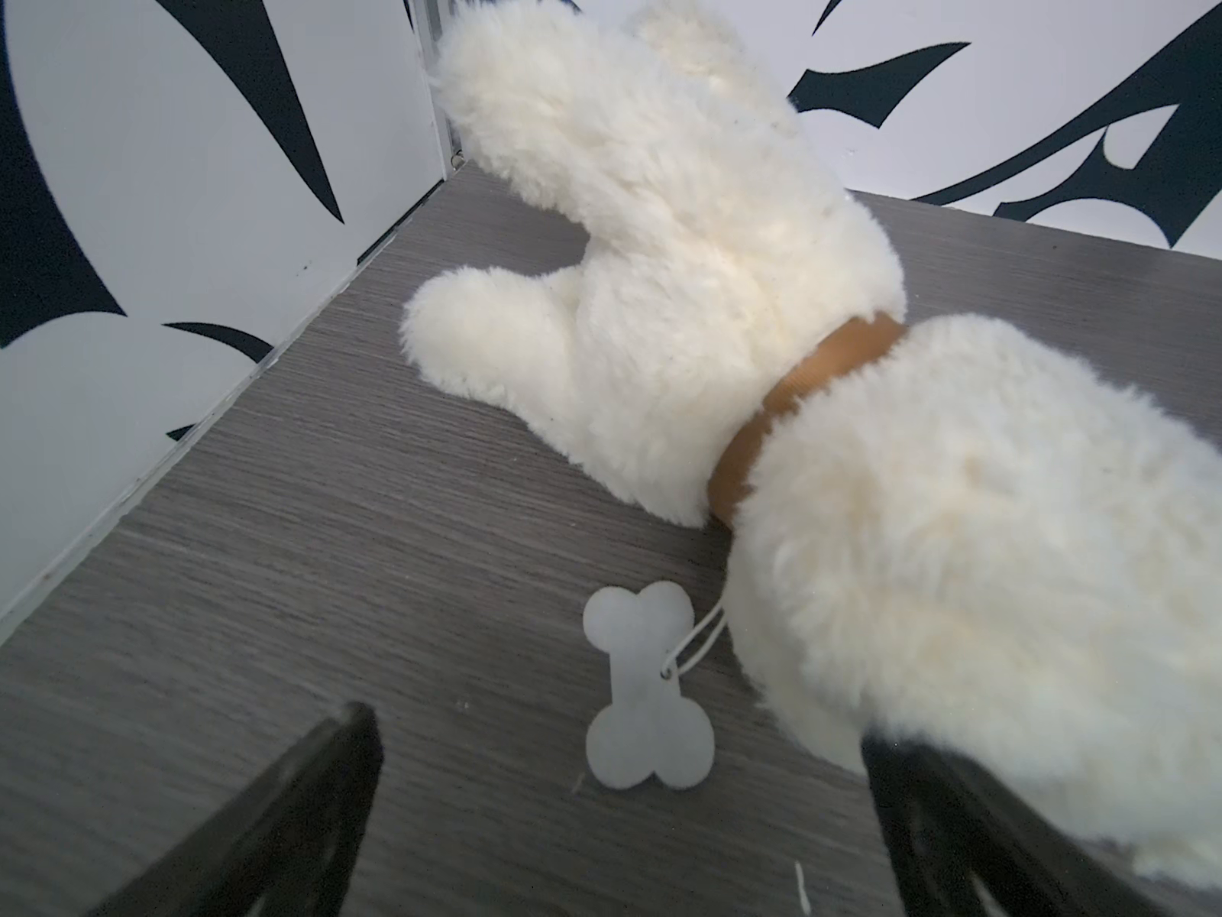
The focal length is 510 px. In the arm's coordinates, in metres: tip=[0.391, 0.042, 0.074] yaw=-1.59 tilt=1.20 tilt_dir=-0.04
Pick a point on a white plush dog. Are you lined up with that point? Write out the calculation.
White plush dog: pixel (977, 555)
Going straight down, the gripper lands at: (601, 792)
Offset right in the image ≈ 0.050 m
Offset up in the image ≈ 0.011 m
Image right, in the arm's axes = (cos(yaw), sin(yaw)) = (cos(-1.59), sin(-1.59)) = (-0.019, -1.000)
Image up, in the arm's axes = (-sin(yaw), cos(yaw)) = (1.000, -0.019)
Move = offset right * image right + offset up * image up = 0.050 * (-0.019, -1.000) + 0.011 * (1.000, -0.019) = (0.010, -0.050) m
Target = tip + move = (0.391, 0.042) + (0.010, -0.050) = (0.401, -0.008) m
Length of the move = sqrt(0.010^2 + (-0.050)^2) = 0.051 m
Lined up (within 0.02 m)? 0.051 >= 0.02, so no
